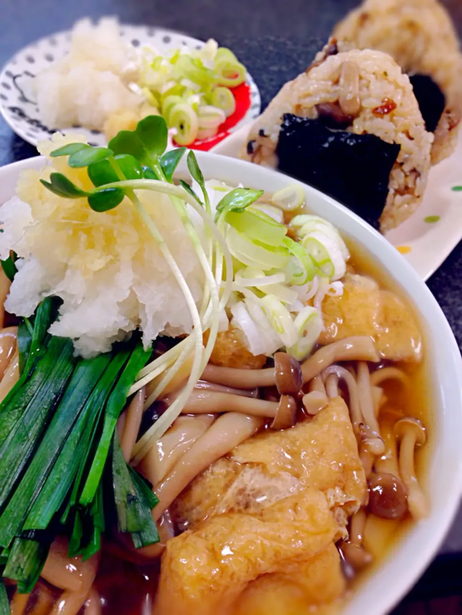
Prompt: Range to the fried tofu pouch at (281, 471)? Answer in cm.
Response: 21.4 cm.

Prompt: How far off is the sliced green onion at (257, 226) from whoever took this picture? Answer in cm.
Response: 24.1 cm.

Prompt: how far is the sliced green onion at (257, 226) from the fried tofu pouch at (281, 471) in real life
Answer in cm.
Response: 9.0 cm.

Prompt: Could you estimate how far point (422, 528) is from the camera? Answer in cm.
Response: 20.3 cm.

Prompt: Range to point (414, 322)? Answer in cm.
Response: 25.5 cm.

